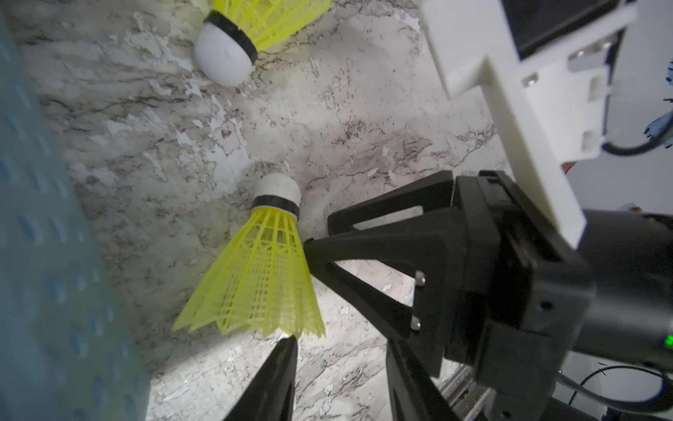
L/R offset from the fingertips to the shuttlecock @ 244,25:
left: 0.046 m
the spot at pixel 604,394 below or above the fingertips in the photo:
below
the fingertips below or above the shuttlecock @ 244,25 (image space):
below
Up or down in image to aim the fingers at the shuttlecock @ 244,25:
up
